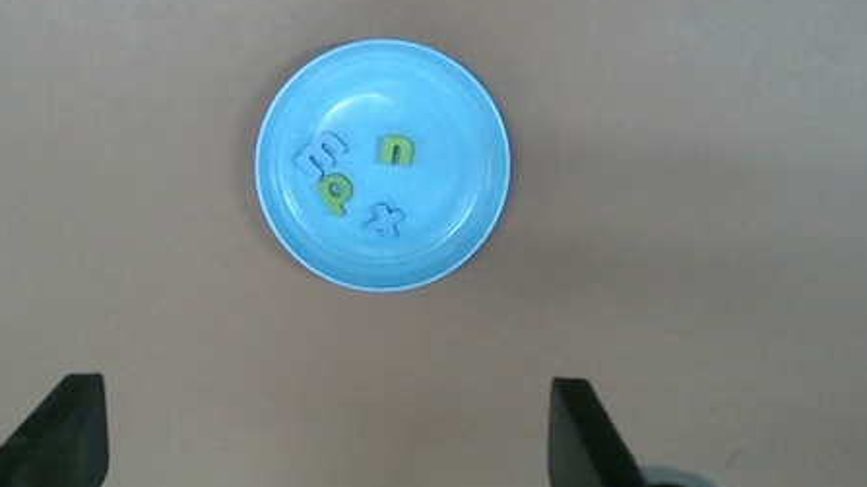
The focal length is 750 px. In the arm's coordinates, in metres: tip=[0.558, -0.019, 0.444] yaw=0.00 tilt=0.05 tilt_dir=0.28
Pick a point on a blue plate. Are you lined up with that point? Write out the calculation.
Blue plate: pixel (383, 152)
Spot straight below the gripper: (338, 173)
Gap right in the image ≈ 0.036 m
Gap up in the image ≈ 0.016 m
Image right, in the arm's axes = (cos(yaw), sin(yaw)) = (cos(0.00), sin(0.00)) = (1.000, 0.000)
Image up, in the arm's axes = (-sin(yaw), cos(yaw)) = (0.000, 1.000)
Move = gap right × image right + gap up × image up = 0.036 × (1.000, 0.000) + 0.016 × (0.000, 1.000) = (0.036, 0.016) m
New position = tip + move = (0.558, -0.019) + (0.036, 0.016) = (0.594, -0.003) m
Length of the move = √(0.036² + 0.016²) = 0.039 m
Lined up (within 0.02 m)? 0.039 ≥ 0.02, so no
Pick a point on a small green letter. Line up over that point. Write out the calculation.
Small green letter: pixel (336, 187)
Spot straight below the gripper: (338, 173)
Gap right in the image ≈ -0.002 m
Gap up in the image ≈ -0.012 m
Image right, in the arm's axes = (cos(yaw), sin(yaw)) = (cos(0.00), sin(0.00)) = (1.000, 0.000)
Image up, in the arm's axes = (-sin(yaw), cos(yaw)) = (0.000, 1.000)
Move = gap right × image right + gap up × image up = -0.002 × (1.000, 0.000) + (-0.012) × (0.000, 1.000) = (-0.002, -0.012) m
New position = tip + move = (0.558, -0.019) + (-0.002, -0.012) = (0.556, -0.031) m
Length of the move = √((-0.002)² + (-0.012)²) = 0.012 m
Lined up already (within 0.02 m)? 0.012 < 0.02, so yes
